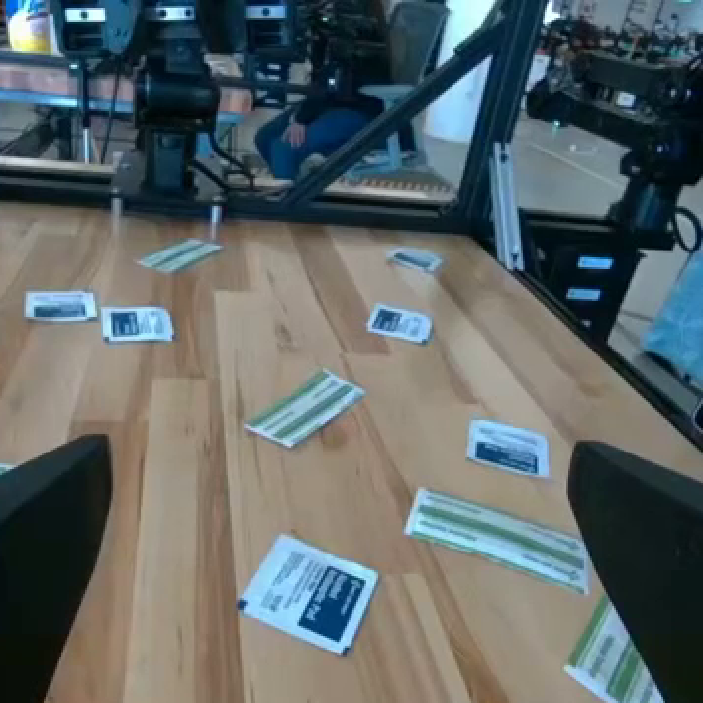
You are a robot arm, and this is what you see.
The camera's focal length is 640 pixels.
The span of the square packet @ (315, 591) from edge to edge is 0.052 m.
